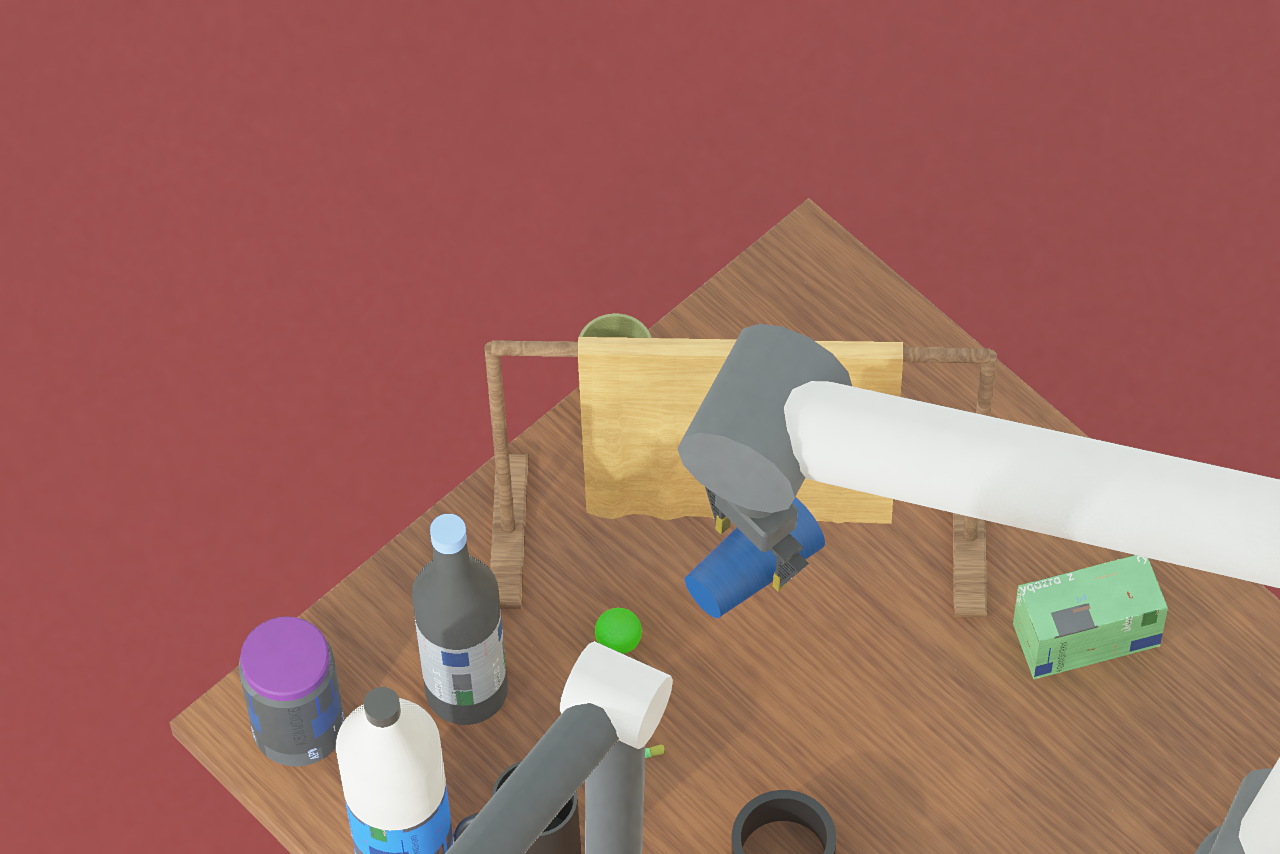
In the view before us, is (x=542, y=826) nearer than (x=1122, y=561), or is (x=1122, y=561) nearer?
(x=542, y=826)

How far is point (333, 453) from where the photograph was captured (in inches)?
191.80

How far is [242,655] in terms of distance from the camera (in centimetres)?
362.2

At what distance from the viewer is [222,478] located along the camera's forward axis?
15.935 ft

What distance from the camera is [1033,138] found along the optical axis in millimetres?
5080

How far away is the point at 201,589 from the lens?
15.693ft

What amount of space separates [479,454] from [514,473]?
3.307 ft

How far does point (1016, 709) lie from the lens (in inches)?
147.40

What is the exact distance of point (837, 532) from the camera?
3.839m

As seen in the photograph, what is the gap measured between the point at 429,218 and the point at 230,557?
1.697 feet

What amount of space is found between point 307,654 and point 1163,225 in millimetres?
1732

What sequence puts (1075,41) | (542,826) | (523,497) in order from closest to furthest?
(542,826)
(523,497)
(1075,41)

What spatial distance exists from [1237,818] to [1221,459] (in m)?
1.341

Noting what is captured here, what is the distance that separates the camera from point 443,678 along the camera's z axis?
3.671 m

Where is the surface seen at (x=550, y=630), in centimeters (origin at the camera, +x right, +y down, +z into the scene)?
(-8.2, 18.7, 379.2)

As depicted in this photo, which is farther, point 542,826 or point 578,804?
point 578,804

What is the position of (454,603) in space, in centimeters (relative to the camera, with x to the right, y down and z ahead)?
(-16.0, 15.3, 356.6)
